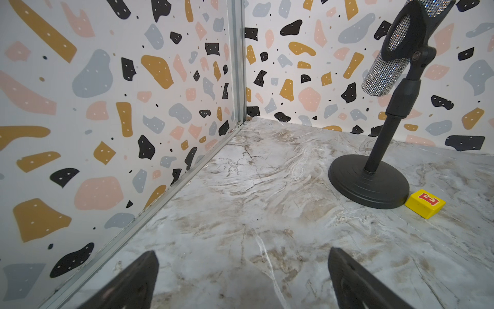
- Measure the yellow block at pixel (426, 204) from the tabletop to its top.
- around 0.019 meters
